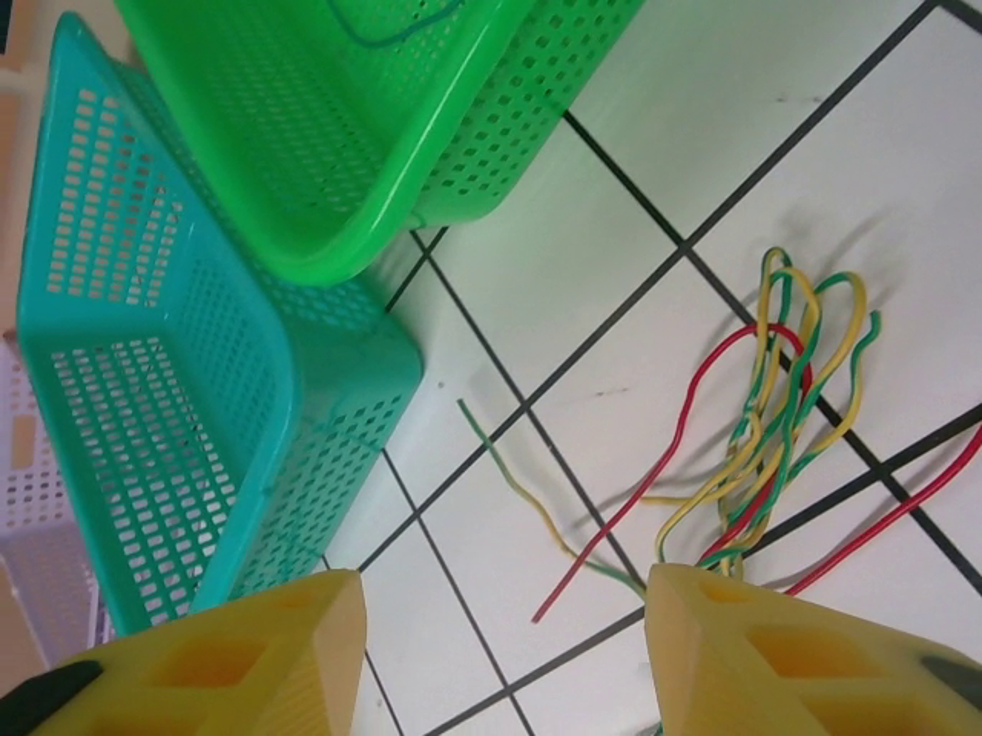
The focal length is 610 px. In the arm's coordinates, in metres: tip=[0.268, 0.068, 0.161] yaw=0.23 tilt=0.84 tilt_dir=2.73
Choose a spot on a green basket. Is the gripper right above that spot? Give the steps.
Green basket: pixel (342, 123)
Spot straight below the gripper: (797, 470)
Offset right in the picture ≈ -0.207 m
Offset up in the picture ≈ 0.168 m
Picture right, in the arm's axes = (cos(yaw), sin(yaw)) = (cos(0.23), sin(0.23)) = (0.974, 0.228)
Picture up, in the arm's axes = (-sin(yaw), cos(yaw)) = (-0.228, 0.974)
Move = offset right × picture right + offset up × picture up = -0.207 × (0.974, 0.228) + 0.168 × (-0.228, 0.974) = (-0.240, 0.116) m
Goal = tip + move = (0.268, 0.068) + (-0.240, 0.116) = (0.028, 0.184) m
Length of the move = √((-0.240)² + 0.116²) = 0.267 m
Lined up (within 0.02 m)? 0.267 ≥ 0.02, so no
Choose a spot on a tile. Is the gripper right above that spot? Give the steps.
Tile: pixel (708, 83)
Spot straight below the gripper: (797, 470)
Offset right in the picture ≈ -0.026 m
Offset up in the picture ≈ 0.138 m
Picture right, in the arm's axes = (cos(yaw), sin(yaw)) = (cos(0.23), sin(0.23)) = (0.974, 0.228)
Picture up, in the arm's axes = (-sin(yaw), cos(yaw)) = (-0.228, 0.974)
Move = offset right × picture right + offset up × picture up = -0.026 × (0.974, 0.228) + 0.138 × (-0.228, 0.974) = (-0.057, 0.128) m
Goal = tip + move = (0.268, 0.068) + (-0.057, 0.128) = (0.211, 0.196) m
Length of the move = √((-0.057)² + 0.128²) = 0.140 m
Lined up (within 0.02 m)? 0.140 ≥ 0.02, so no
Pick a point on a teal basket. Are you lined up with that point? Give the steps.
Teal basket: pixel (223, 402)
Spot straight below the gripper: (797, 470)
Offset right in the picture ≈ -0.412 m
Offset up in the picture ≈ 0.016 m
Picture right, in the arm's axes = (cos(yaw), sin(yaw)) = (cos(0.23), sin(0.23)) = (0.974, 0.228)
Picture up, in the arm's axes = (-sin(yaw), cos(yaw)) = (-0.228, 0.974)
Move = offset right × picture right + offset up × picture up = -0.412 × (0.974, 0.228) + 0.016 × (-0.228, 0.974) = (-0.405, -0.078) m
Goal = tip + move = (0.268, 0.068) + (-0.405, -0.078) = (-0.137, -0.010) m
Length of the move = √((-0.405)² + (-0.078)²) = 0.412 m
Lined up (within 0.02 m)? 0.412 ≥ 0.02, so no
